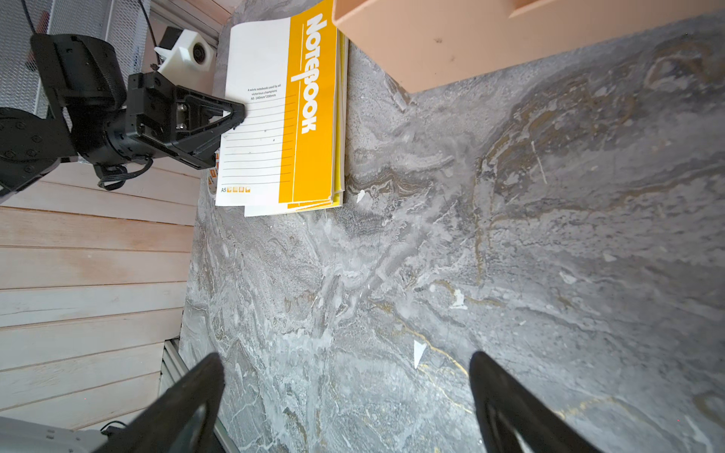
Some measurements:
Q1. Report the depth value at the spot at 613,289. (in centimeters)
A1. Roughly 12.7 centimeters

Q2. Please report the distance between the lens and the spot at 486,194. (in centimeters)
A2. Roughly 17.1 centimeters

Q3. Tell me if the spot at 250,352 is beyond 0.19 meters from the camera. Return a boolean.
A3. True

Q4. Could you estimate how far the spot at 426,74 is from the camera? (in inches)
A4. Roughly 7.3 inches

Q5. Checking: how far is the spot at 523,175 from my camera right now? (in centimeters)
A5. Roughly 15.8 centimeters

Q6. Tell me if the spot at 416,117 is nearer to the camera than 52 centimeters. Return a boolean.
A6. True

